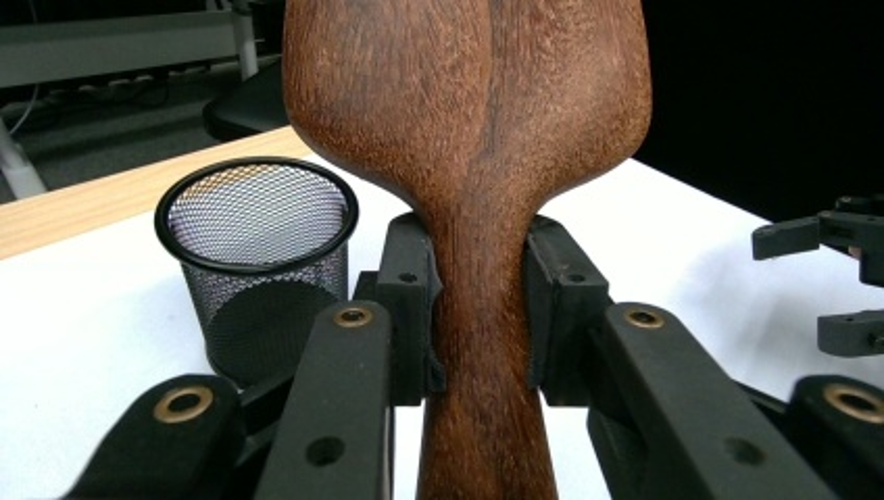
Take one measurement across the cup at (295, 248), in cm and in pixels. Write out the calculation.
True size: about 8.0 cm
Edges: (190, 292), (356, 224)
Apparent size = sqrt((356 - 190)^2 + (292 - 224)^2) = 179 px
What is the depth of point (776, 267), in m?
0.404
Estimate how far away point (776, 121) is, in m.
0.675
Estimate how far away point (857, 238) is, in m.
0.285
